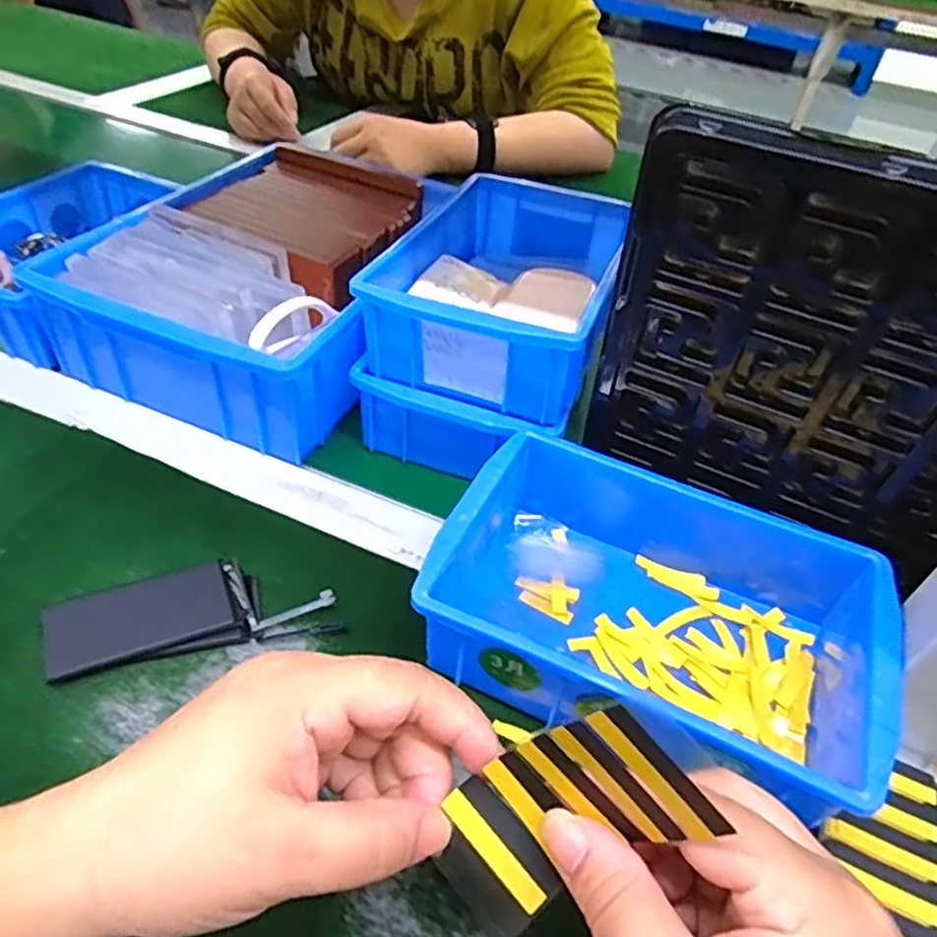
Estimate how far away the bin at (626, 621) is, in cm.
33.4
